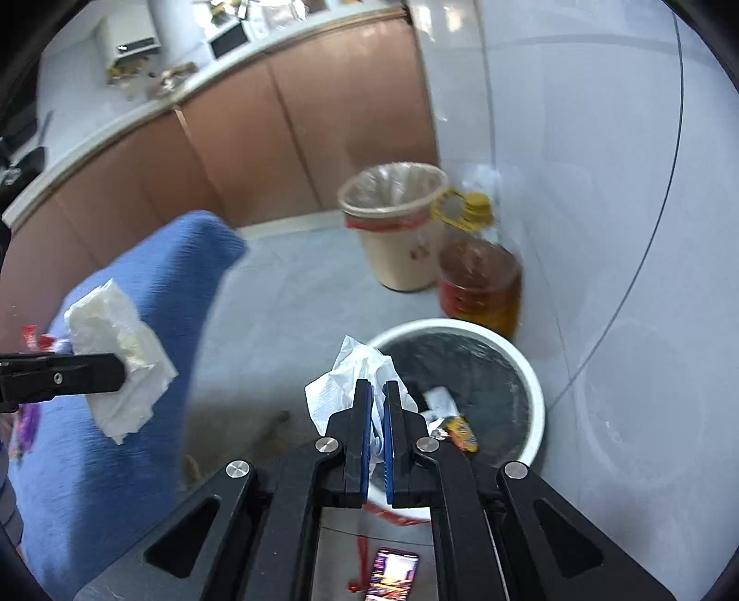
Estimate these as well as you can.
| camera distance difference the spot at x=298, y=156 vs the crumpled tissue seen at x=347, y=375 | 72 centimetres |
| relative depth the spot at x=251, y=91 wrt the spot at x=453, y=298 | 16 centimetres |
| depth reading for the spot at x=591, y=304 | 20 centimetres |
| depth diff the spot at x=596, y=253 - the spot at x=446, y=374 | -25 centimetres |
